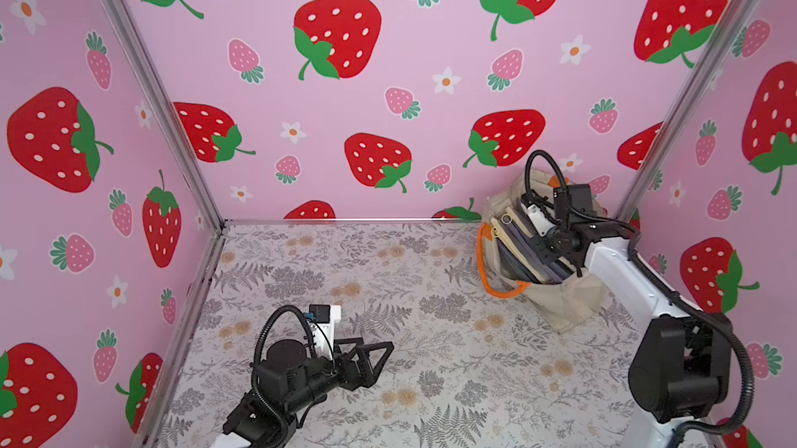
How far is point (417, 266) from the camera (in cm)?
114.2
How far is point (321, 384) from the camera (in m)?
0.674
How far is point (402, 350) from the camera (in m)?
0.982
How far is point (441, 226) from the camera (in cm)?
123.3
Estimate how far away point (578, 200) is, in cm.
73.2
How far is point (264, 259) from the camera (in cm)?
115.4
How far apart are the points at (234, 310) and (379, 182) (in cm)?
50.6
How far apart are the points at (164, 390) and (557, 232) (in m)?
0.911
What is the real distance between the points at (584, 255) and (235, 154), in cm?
87.7
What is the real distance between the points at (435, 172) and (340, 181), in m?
0.262
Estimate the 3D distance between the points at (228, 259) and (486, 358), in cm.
72.9
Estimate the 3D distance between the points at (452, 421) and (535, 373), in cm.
22.1
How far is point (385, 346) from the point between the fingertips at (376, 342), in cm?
5.4
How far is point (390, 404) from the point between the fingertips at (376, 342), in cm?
20.3
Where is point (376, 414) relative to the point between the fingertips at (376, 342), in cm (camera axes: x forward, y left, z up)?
11.3, 0.5, -17.2
